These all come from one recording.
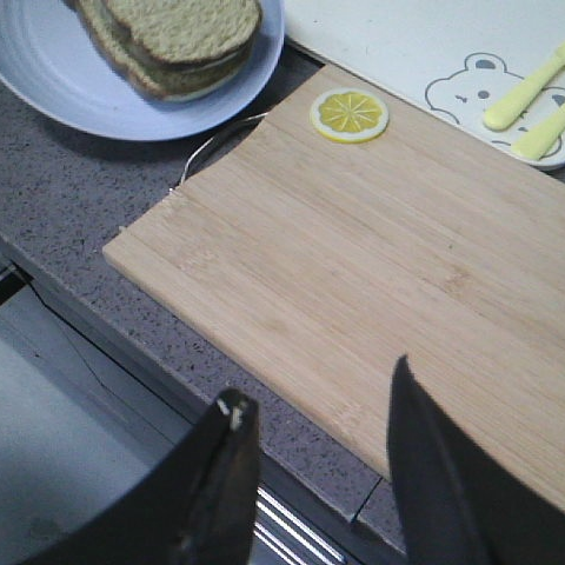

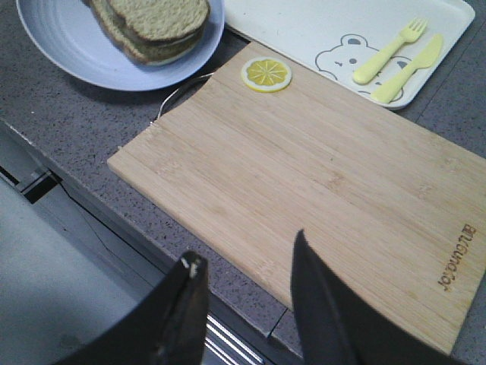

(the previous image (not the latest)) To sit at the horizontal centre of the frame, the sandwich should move right.
